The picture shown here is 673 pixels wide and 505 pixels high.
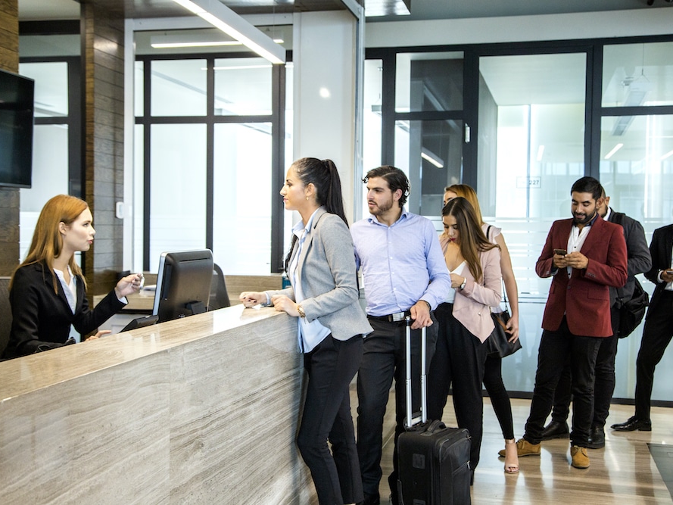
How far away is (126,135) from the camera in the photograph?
6346mm

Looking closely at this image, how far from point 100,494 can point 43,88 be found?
6249 mm

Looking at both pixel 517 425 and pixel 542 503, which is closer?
pixel 542 503

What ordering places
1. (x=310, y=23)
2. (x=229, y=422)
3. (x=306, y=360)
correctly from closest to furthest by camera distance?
1. (x=229, y=422)
2. (x=306, y=360)
3. (x=310, y=23)

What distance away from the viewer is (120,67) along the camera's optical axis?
626 centimetres

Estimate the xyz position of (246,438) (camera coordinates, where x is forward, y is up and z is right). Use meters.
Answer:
(2.38, -0.63, -0.30)

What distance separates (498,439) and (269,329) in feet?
9.04

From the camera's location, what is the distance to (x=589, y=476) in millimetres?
4069

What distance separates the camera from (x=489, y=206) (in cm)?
609

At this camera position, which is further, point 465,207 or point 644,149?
point 644,149

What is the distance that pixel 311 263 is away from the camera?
8.81ft

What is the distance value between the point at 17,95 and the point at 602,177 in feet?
14.8

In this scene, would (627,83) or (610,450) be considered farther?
(627,83)

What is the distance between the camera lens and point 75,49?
6738 millimetres

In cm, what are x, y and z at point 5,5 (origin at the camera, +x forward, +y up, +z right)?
(457, 159, -214)

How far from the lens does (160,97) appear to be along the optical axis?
6503mm

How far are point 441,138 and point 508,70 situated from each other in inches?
31.8

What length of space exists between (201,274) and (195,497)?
1.17m

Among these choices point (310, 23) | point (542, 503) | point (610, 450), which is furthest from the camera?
point (310, 23)

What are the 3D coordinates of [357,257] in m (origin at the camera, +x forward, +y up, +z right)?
(3.38, -0.03, 0.10)

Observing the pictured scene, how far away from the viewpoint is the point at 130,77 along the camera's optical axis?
249 inches

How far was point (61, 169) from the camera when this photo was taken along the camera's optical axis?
706 centimetres

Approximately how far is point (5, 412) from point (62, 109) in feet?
20.6
